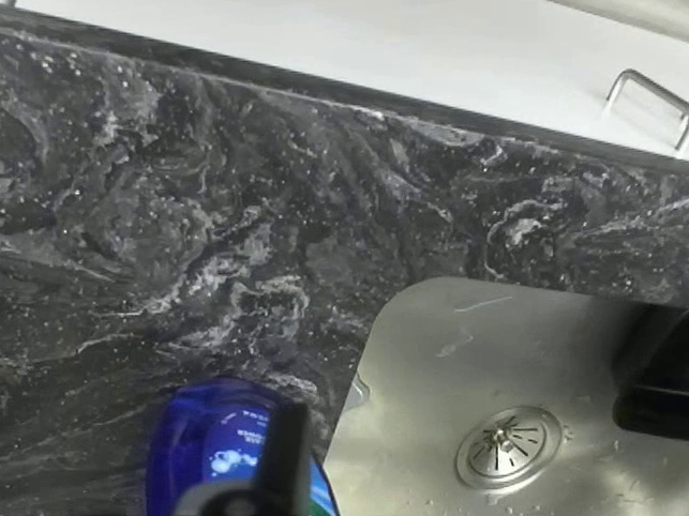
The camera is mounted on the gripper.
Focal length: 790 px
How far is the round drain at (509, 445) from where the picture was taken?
80.5 centimetres

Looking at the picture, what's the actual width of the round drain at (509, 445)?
11.3 centimetres

